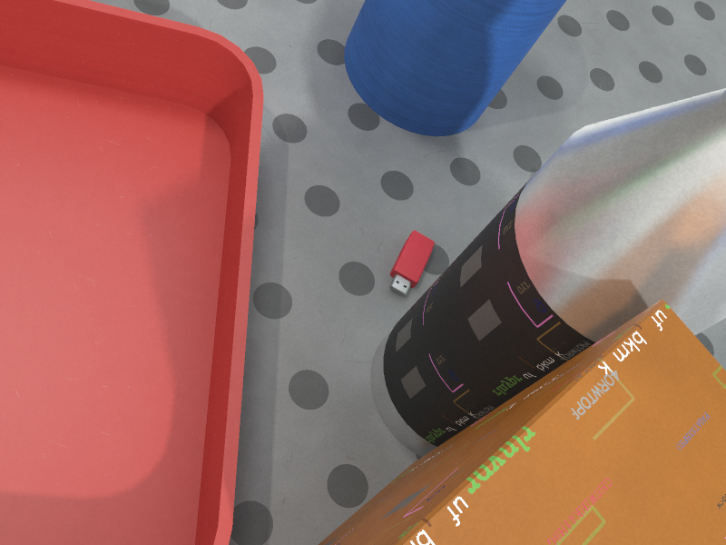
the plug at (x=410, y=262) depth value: 13.9 inches.
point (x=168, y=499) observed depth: 11.0 inches.
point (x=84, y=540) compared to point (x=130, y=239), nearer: Point (x=84, y=540).
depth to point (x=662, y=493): 6.5 inches.
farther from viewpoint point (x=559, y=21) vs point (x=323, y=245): Point (x=559, y=21).
